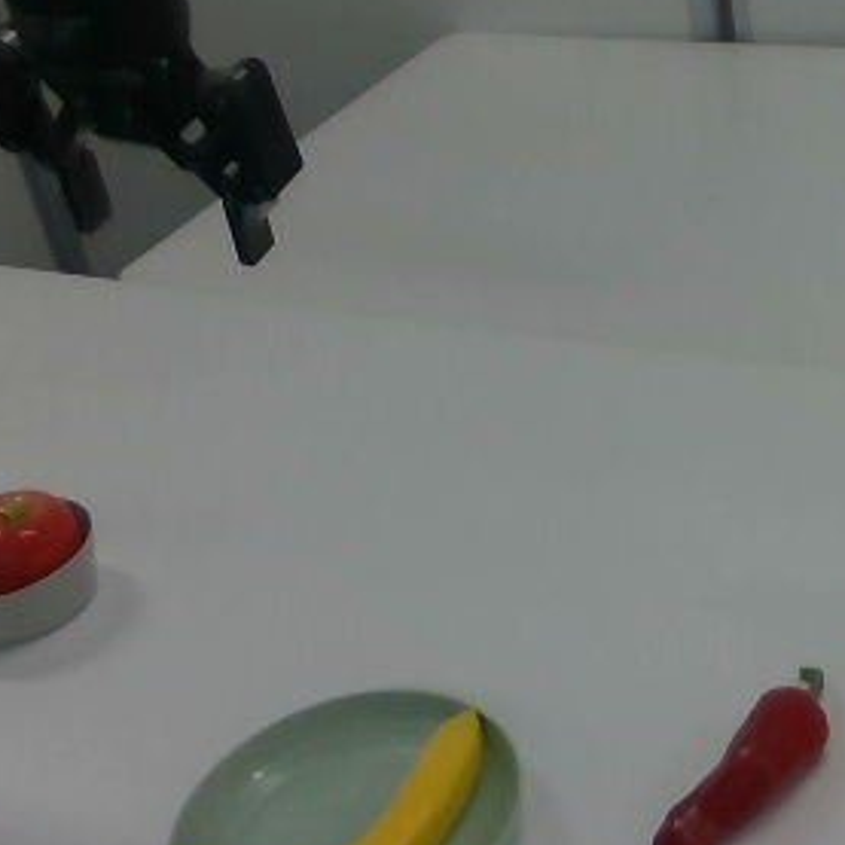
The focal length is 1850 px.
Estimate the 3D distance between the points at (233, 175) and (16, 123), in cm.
11.4
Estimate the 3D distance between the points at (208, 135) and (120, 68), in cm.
5.8
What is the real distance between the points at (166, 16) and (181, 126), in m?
0.055
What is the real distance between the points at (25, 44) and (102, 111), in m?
0.052
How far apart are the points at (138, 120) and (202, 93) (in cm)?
3.3
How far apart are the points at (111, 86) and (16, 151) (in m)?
0.083
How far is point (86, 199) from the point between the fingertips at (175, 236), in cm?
4.7
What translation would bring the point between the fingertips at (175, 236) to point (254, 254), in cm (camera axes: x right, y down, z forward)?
4.4, 1.1, -2.1
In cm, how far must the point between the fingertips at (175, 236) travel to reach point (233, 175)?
7.3
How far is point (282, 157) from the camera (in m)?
0.855
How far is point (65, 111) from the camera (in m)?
0.851
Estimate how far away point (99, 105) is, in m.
0.848
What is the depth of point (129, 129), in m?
0.853
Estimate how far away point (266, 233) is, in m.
0.885
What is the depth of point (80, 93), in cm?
83.7
